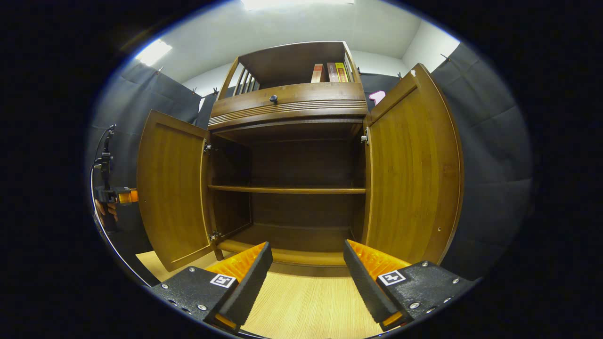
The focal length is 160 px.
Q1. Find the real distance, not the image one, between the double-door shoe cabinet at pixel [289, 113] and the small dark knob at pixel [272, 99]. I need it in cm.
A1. About 8 centimeters

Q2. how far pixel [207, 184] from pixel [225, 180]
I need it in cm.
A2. About 12 centimeters

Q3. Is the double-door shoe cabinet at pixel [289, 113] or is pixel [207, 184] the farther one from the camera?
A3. Pixel [207, 184]

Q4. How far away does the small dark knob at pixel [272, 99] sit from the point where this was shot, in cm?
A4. About 43 centimeters

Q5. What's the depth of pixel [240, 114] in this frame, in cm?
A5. About 47 centimeters

